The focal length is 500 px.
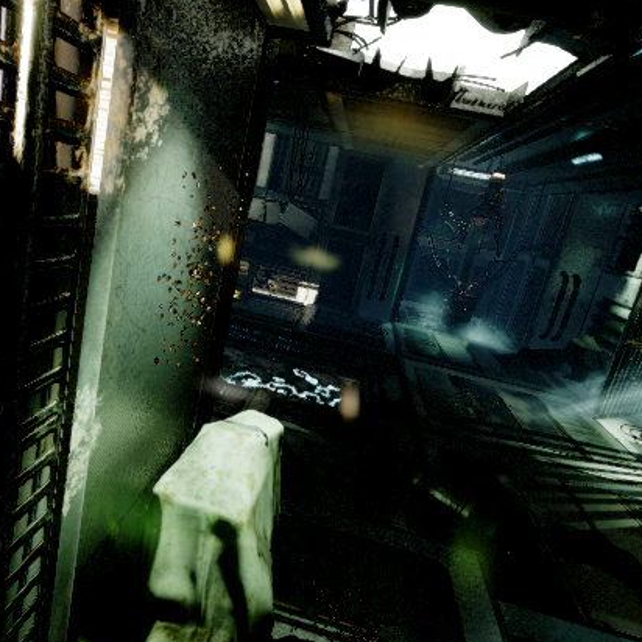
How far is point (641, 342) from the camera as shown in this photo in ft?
31.8

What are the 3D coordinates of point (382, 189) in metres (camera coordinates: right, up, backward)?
(1.58, 3.49, -13.28)

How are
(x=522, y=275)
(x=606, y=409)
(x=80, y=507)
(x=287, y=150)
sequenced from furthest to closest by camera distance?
(x=522, y=275) → (x=287, y=150) → (x=606, y=409) → (x=80, y=507)

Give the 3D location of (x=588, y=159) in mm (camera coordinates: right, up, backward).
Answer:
(5788, 3546, -11397)

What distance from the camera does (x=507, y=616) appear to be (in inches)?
164

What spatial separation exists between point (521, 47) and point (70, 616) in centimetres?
457

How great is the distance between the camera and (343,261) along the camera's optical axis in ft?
45.4

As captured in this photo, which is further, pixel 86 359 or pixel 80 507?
pixel 80 507

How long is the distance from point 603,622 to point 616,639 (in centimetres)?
15

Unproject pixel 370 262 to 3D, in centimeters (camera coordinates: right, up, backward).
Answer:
(132, 165, -1400)

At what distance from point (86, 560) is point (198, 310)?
1.43m

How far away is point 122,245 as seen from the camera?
1.79 meters

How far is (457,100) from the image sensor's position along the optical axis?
20.0 ft

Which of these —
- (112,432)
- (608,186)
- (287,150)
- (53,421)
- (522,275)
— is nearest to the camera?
(53,421)

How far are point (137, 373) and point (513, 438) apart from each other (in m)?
6.90

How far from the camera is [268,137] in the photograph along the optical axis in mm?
13441

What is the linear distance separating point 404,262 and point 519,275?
4.69 m

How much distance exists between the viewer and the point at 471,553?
373 centimetres

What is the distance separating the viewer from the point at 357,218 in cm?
1349

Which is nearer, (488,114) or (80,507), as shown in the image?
(80,507)

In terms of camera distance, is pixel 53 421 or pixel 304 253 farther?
pixel 304 253

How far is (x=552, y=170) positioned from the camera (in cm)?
1368

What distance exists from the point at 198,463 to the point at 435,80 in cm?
527
